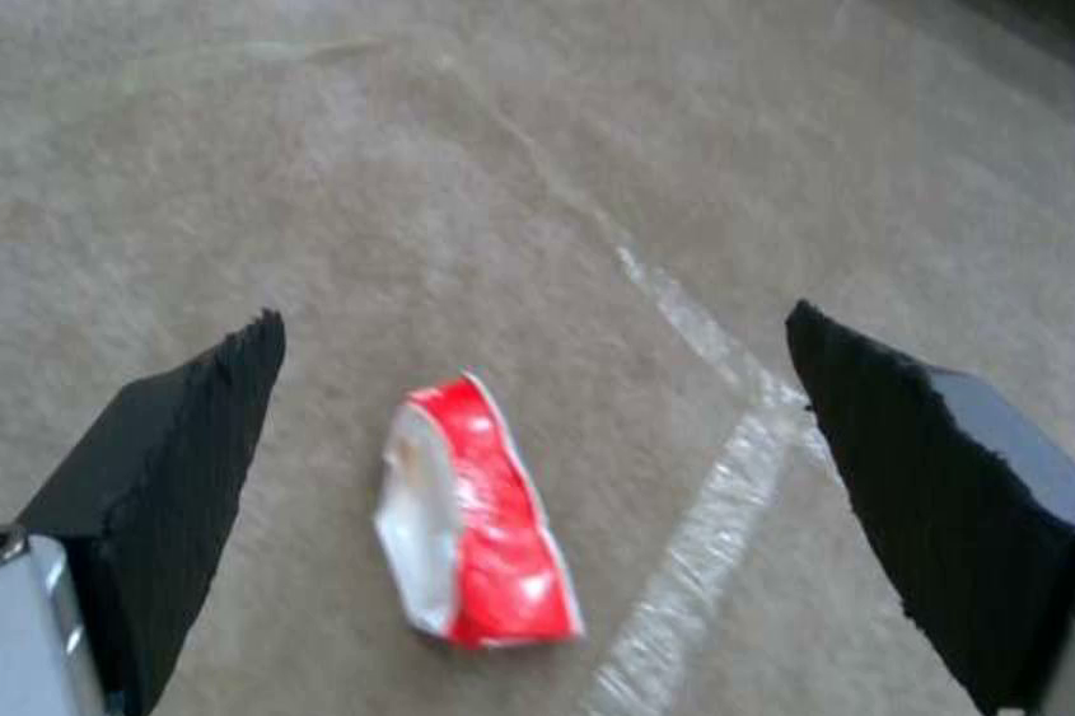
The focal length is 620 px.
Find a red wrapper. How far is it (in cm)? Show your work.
Pixel: (476, 519)
Opposite edges: (384, 554), (539, 498)
Span in the image = √((539 − 384)² + (554 − 498)²) = 165 px
True span ≈ 10.4 cm
Distance = focal length × true span ÷ span in the image = 620 × 10.4 ÷ 165 = 39.1 cm
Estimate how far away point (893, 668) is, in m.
0.424
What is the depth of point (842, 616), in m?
0.439
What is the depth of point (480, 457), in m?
0.419
